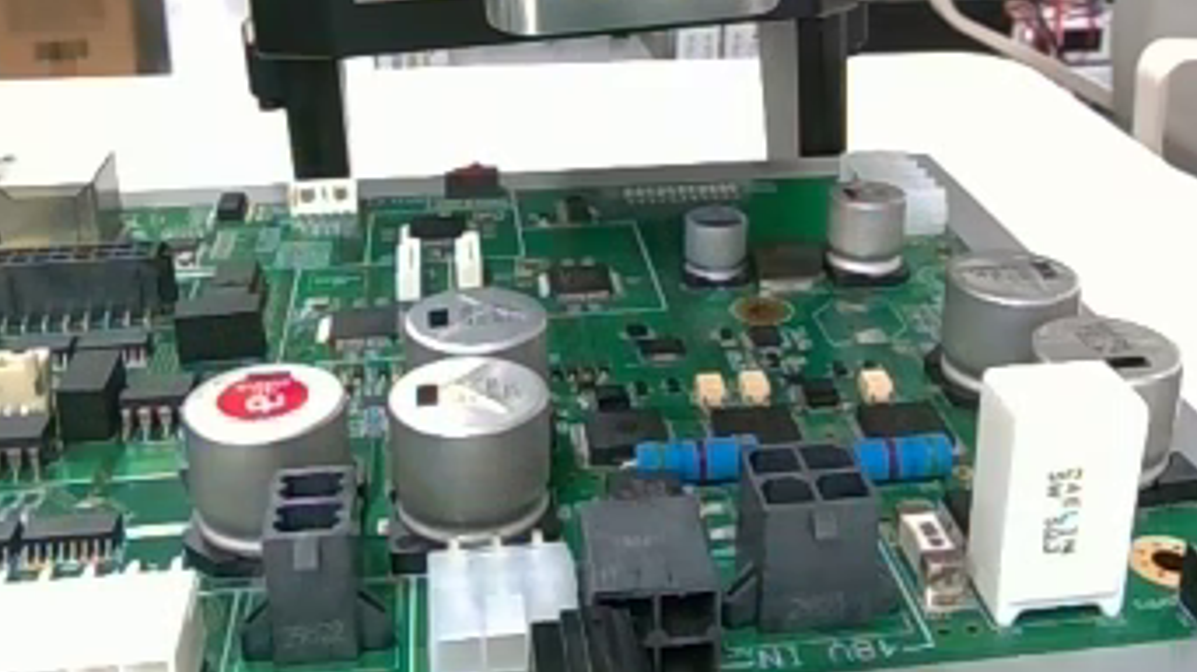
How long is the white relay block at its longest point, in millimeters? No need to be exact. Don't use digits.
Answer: twenty-eight millimetres
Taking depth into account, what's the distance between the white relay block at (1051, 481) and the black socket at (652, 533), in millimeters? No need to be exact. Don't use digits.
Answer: forty-four millimetres
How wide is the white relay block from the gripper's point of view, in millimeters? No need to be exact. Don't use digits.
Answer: eighteen millimetres
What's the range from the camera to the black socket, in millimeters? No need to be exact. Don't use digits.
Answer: one hundred forty-seven millimetres
